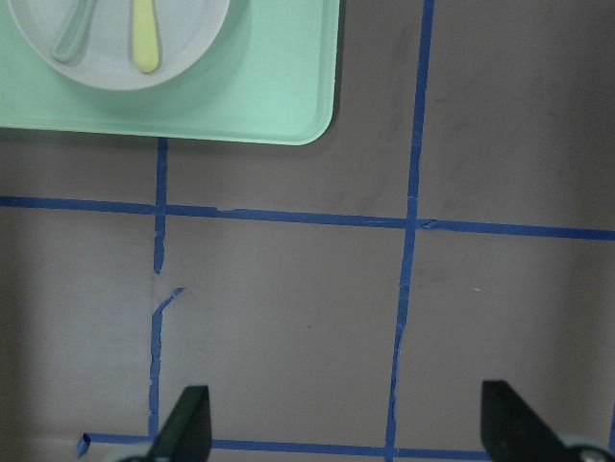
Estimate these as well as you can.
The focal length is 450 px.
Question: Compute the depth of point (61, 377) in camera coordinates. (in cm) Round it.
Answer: Roughly 44 cm.

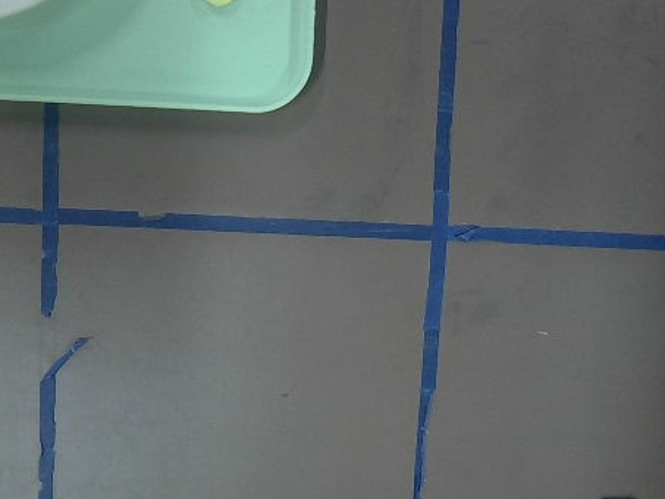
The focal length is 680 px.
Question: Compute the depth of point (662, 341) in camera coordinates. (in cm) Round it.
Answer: Roughly 44 cm.

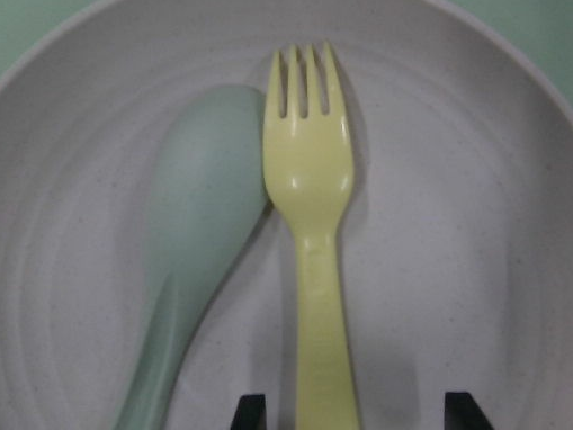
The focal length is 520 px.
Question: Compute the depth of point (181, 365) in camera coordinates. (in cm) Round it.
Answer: Roughly 17 cm.

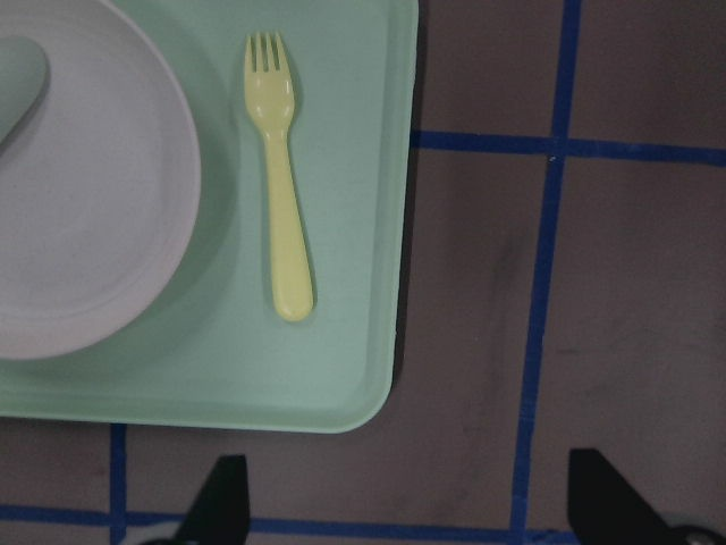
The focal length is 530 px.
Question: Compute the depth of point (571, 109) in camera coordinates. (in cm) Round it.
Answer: Roughly 29 cm.

